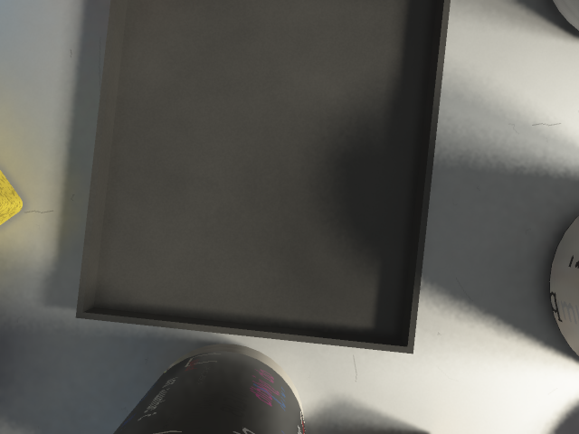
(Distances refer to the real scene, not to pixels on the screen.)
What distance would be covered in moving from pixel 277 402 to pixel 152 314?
70 mm

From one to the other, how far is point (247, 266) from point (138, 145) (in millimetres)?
61

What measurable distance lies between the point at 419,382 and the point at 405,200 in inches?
2.71

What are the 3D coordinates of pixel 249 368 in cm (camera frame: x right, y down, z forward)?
(-1.3, 5.0, 21.4)

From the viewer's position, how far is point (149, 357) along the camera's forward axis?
24.7 cm

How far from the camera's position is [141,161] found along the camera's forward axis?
0.802 feet

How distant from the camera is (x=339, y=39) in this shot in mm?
245

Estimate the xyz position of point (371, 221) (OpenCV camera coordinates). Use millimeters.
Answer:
(31, 2, 245)

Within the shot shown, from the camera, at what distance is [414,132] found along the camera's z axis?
24.5cm

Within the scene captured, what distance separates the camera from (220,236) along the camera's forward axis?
0.801 ft

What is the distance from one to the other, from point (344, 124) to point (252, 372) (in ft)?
0.318

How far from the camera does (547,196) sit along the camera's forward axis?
248mm

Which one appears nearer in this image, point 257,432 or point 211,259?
point 257,432

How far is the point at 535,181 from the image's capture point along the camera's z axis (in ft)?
0.814

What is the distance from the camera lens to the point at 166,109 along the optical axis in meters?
0.245

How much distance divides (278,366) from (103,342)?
66 millimetres

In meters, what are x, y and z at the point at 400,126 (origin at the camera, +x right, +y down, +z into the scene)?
(0.041, -0.034, 0.245)

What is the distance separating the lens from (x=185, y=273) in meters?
0.244

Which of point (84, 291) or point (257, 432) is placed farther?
point (84, 291)

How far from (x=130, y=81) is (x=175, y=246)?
6.4cm
